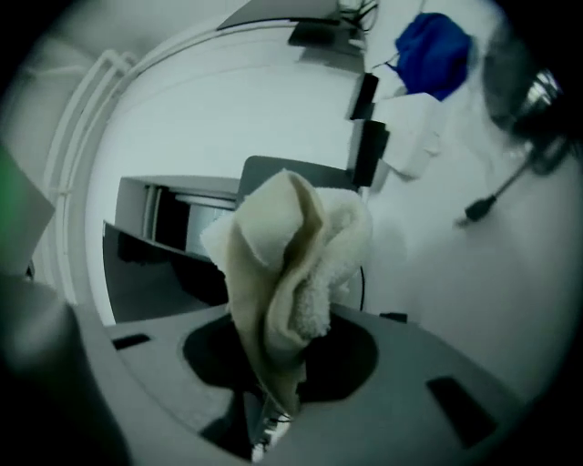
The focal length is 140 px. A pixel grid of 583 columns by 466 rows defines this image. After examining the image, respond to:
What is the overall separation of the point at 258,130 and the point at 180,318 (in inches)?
17.44

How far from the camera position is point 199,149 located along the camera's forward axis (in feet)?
1.171

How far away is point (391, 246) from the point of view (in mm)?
155

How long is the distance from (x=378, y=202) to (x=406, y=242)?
0.312ft

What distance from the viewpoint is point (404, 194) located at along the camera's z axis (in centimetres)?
13.9

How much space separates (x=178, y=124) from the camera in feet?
1.192

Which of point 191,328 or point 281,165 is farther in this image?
point 281,165

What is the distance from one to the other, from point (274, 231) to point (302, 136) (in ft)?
1.254

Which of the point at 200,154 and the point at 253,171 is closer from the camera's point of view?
the point at 253,171

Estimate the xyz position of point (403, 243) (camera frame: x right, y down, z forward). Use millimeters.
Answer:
(139, 15, 133)

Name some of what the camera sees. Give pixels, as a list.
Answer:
- cloth [292, 274]

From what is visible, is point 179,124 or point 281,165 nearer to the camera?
point 281,165

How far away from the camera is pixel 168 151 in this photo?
36.6cm

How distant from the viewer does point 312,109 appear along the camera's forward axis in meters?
0.329

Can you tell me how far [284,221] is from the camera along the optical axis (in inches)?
2.43

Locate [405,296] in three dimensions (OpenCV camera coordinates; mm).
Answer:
(128, 69, 109)

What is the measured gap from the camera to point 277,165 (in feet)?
0.825
